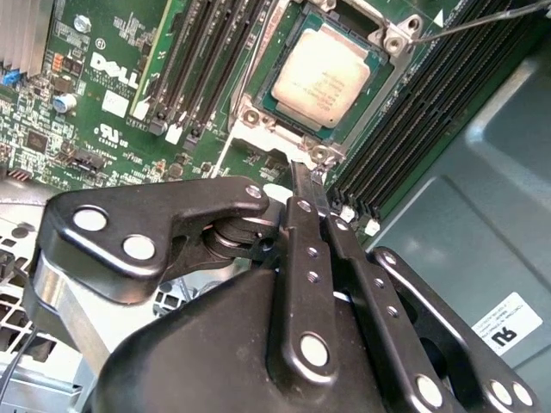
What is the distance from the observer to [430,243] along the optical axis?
7.53 inches

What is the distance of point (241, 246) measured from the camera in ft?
0.367

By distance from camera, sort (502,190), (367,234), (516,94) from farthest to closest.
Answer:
(367,234), (516,94), (502,190)

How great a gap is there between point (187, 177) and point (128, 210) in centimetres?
14.6

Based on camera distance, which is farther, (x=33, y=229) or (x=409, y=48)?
(x=33, y=229)

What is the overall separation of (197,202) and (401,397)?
0.214ft

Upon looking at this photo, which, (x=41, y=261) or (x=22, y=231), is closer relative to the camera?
(x=41, y=261)

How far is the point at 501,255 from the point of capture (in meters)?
0.149

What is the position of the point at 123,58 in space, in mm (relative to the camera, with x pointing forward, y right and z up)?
(182, -81, 79)

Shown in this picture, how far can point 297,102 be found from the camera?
0.611 ft

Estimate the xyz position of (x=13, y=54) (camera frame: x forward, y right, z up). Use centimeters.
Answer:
(17.0, -13.2, 7.6)

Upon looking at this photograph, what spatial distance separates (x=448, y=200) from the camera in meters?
0.193

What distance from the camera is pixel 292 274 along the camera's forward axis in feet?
0.259

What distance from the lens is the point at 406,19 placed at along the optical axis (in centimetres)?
17.1

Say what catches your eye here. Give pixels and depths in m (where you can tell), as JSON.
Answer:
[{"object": "thin wire locking lever", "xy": [485, 20]}, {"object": "cpu", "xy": [321, 77], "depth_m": 0.179}]

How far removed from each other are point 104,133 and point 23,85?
0.048 meters

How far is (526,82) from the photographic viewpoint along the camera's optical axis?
18.3 cm

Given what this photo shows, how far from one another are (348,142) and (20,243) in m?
0.247
